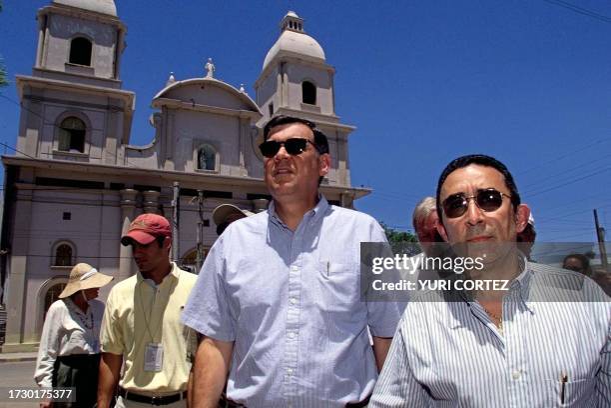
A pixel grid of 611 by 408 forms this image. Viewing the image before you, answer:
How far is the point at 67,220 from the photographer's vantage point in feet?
63.4

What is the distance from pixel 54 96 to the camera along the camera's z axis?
20156mm

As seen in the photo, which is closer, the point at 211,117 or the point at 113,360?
the point at 113,360

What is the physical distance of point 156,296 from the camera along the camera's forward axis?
3.13 meters

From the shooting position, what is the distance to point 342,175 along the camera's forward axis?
2533 centimetres

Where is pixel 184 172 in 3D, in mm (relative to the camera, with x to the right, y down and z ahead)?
(-6046, -1568, 21438)

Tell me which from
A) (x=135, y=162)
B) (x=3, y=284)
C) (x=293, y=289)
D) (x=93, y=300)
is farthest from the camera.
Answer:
(x=135, y=162)

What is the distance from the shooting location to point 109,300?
3250mm

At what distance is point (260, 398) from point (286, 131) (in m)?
1.28

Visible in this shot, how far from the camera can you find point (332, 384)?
1814 mm

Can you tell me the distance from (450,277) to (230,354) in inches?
43.8

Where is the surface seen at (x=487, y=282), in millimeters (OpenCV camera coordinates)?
(672, 289, 1587)

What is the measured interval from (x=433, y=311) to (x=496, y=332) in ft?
0.70

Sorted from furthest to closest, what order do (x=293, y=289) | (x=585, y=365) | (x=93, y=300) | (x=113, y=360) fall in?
(x=93, y=300) > (x=113, y=360) > (x=293, y=289) > (x=585, y=365)

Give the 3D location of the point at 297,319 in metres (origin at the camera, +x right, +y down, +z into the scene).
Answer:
(-0.04, 0.51, 1.90)

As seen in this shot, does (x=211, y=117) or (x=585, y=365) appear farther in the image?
(x=211, y=117)

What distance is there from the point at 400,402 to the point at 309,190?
107 cm

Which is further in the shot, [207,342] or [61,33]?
[61,33]

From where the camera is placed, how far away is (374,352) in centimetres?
203

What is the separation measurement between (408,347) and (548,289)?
53cm

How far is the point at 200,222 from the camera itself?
59.7 ft

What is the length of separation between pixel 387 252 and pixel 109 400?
229cm

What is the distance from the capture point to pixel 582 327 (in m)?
1.42
